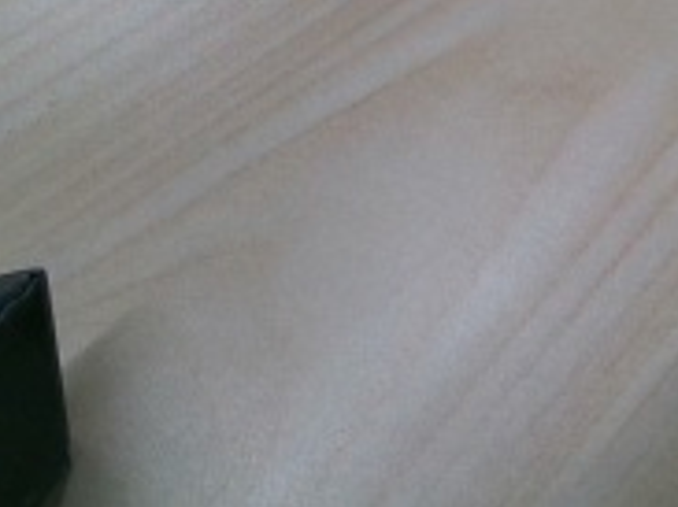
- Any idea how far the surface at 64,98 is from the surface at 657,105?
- roughly 3.6 in
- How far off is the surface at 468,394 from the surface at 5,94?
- roughly 3.3 in
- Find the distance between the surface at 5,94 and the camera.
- roughly 4.9 in
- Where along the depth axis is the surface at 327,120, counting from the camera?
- roughly 4.8 in
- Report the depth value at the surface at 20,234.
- roughly 4.5 in
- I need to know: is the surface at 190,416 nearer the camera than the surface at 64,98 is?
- yes
